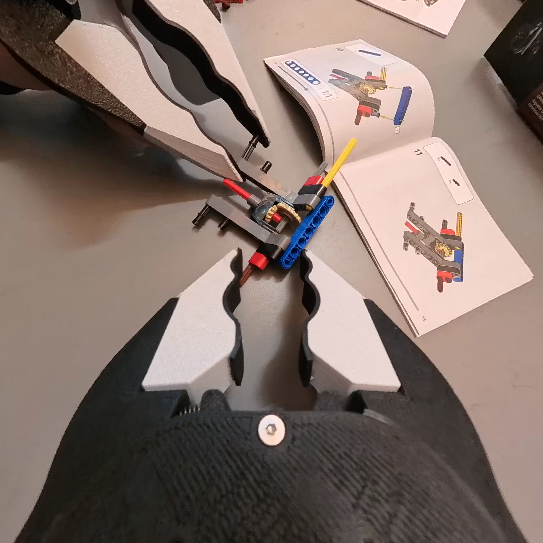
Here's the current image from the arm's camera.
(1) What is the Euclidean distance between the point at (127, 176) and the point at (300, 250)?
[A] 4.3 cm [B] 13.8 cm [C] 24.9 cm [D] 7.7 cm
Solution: [B] 13.8 cm
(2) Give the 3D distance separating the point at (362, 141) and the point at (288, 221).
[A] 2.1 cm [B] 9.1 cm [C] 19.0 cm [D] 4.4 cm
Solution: [B] 9.1 cm
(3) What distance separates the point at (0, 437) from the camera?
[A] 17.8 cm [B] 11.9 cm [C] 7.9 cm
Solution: [B] 11.9 cm
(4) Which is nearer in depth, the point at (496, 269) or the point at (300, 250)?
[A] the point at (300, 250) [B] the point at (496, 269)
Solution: [A] the point at (300, 250)
